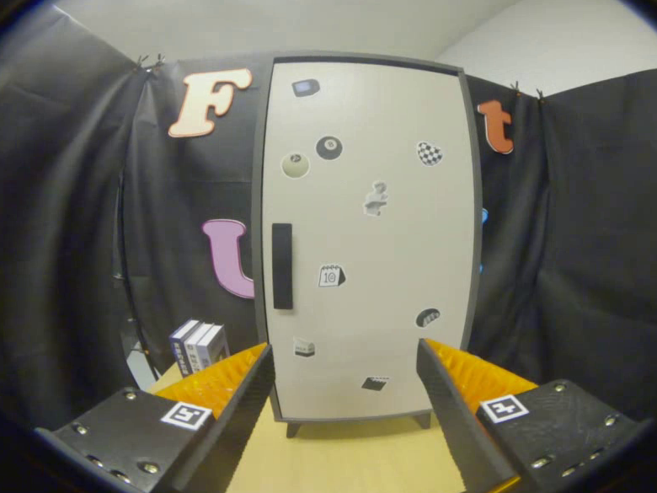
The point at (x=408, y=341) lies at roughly 41.4 centimeters from the camera.
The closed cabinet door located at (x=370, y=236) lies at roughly 39.1 centimeters from the camera.
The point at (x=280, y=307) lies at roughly 39.8 centimeters from the camera.
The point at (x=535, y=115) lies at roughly 90.4 centimeters from the camera.
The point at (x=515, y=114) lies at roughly 91.1 centimeters from the camera.
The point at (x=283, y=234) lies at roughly 38.4 centimeters from the camera.
